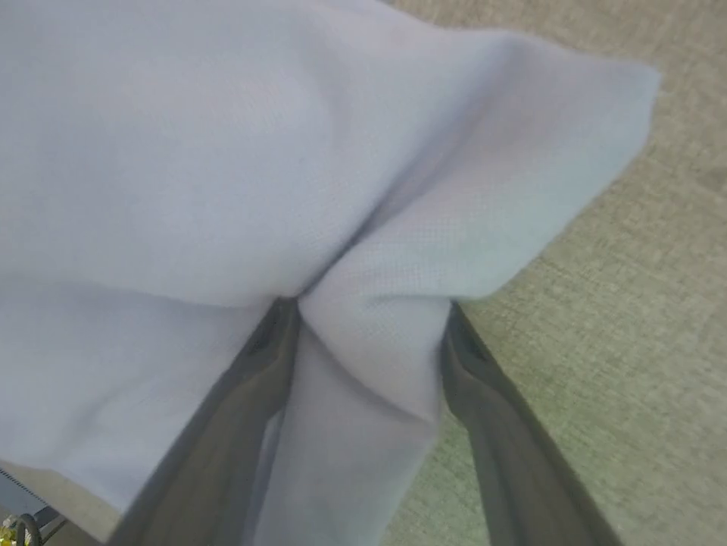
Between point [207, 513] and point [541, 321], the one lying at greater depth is point [541, 321].
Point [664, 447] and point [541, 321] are 0.039 m apart.
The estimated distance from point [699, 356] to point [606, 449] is 0.028 m.
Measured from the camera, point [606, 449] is 0.087 m away.
